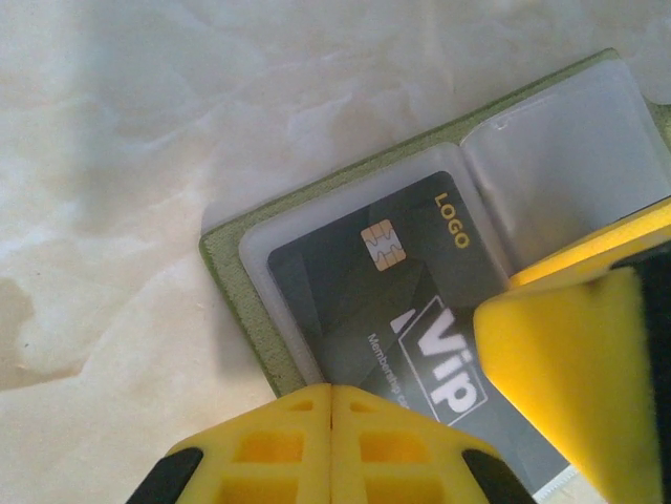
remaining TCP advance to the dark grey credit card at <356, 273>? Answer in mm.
16 mm
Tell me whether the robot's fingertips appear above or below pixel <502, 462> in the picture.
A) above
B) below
A
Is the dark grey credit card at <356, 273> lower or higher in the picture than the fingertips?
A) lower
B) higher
B
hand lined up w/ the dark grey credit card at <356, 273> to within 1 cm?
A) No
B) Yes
A
